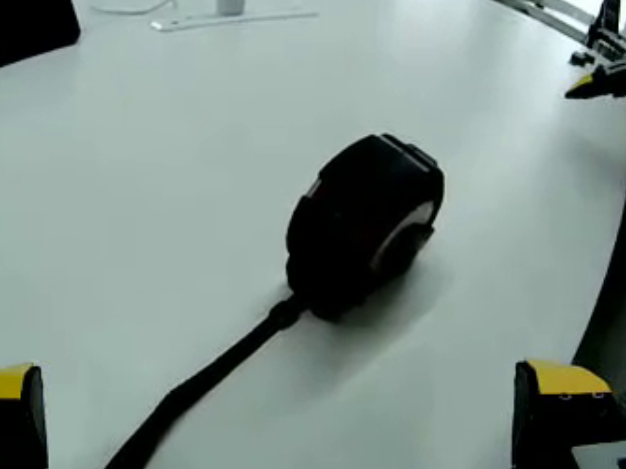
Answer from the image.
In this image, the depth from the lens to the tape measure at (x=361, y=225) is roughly 172 millimeters.
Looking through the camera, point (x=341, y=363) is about 195 millimeters away.
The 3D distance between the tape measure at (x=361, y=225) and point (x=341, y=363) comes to 74 millimeters.
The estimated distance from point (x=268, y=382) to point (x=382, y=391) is 56 millimeters.
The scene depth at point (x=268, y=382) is 181 millimeters.
